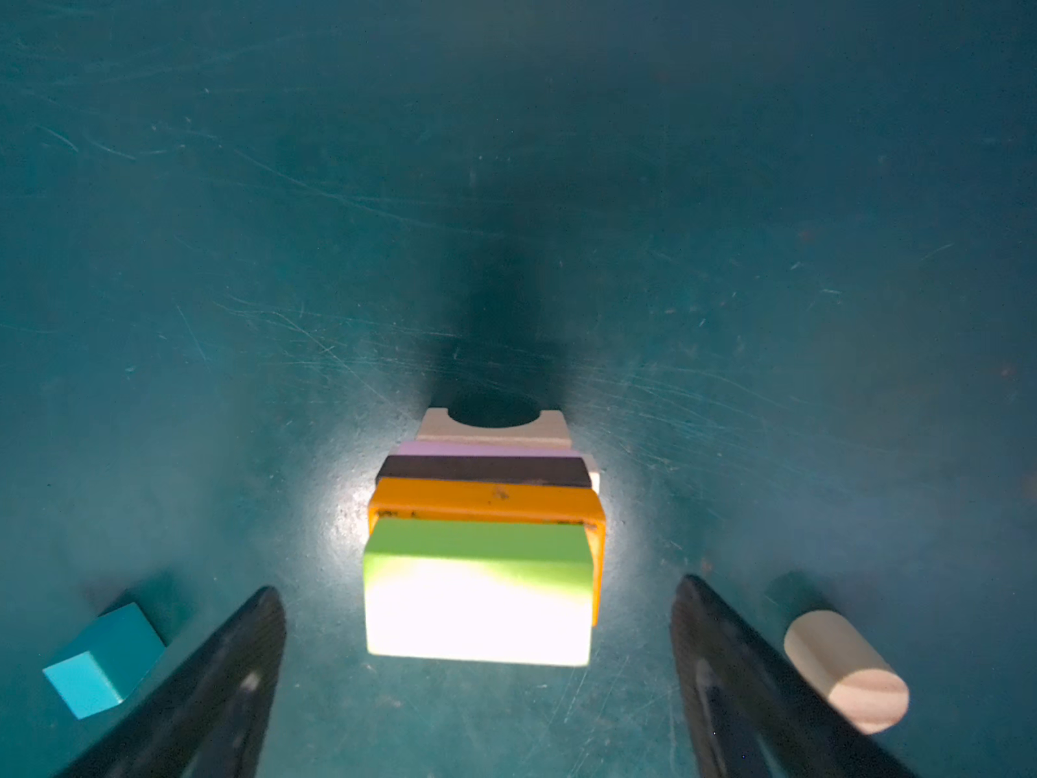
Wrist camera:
Moving at the same steady speed straight from the camera, which could the gripper reach first, the lime green brick at 472,590 or the smooth tan cylinder at 835,660? -> the lime green brick
If a plate must go to the left of both the lime green brick at 472,590 and the smooth tan cylinder at 835,660 in the image, which one must it go beside, the lime green brick at 472,590 or the smooth tan cylinder at 835,660? -> the lime green brick
If you cut the photo in half but wanted to keep the teal cube at 105,662, which half would you throw away, right or left? -> right
Scanning the image from left to right, is the lime green brick at 472,590 passed before the smooth tan cylinder at 835,660? -> yes
In a depth visualization where nearer surfaces are drawn brighter, which would appear darker, the lime green brick at 472,590 or the smooth tan cylinder at 835,660? -> the smooth tan cylinder
